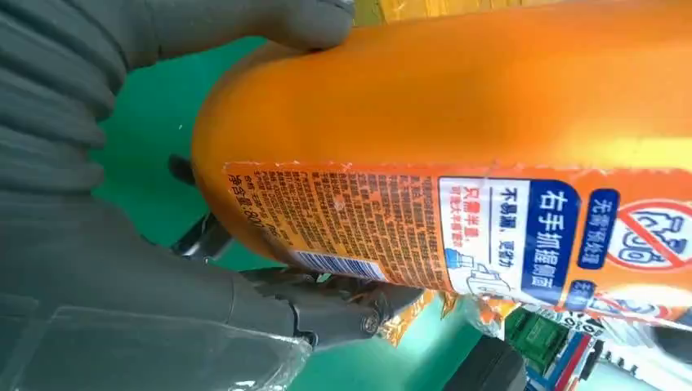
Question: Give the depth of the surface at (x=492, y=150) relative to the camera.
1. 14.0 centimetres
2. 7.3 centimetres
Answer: 2.

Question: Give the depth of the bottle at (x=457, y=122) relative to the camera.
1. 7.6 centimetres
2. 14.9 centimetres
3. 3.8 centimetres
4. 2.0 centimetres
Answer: 1.

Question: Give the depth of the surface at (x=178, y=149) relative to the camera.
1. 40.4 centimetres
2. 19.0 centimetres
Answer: 2.

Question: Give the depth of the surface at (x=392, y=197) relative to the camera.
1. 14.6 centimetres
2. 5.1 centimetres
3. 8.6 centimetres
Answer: 3.

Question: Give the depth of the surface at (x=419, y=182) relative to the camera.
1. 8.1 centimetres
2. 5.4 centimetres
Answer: 1.

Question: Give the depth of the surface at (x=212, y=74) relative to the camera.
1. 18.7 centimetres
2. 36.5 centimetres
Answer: 1.

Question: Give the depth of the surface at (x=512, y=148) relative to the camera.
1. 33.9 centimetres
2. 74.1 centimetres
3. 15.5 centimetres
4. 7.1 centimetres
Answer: 4.

